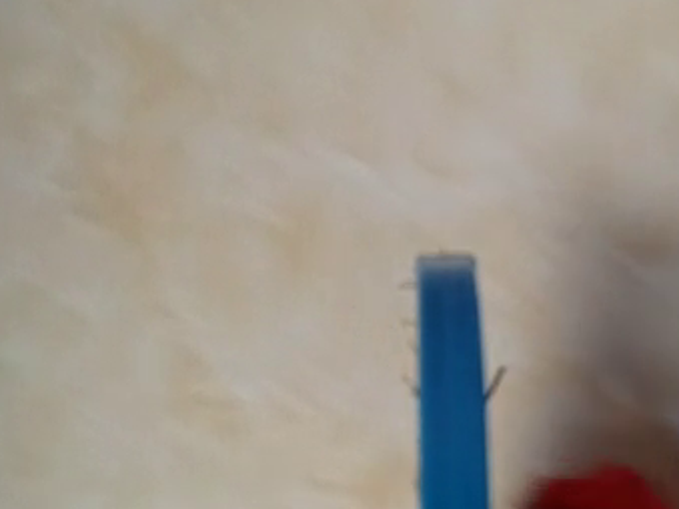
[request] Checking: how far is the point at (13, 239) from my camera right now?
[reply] ~0.402m
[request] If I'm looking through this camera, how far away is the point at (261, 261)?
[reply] ~0.274m
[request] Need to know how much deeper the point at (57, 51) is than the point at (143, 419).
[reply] ~0.120m
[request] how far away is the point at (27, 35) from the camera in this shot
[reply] ~0.451m
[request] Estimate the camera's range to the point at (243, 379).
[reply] ~0.267m
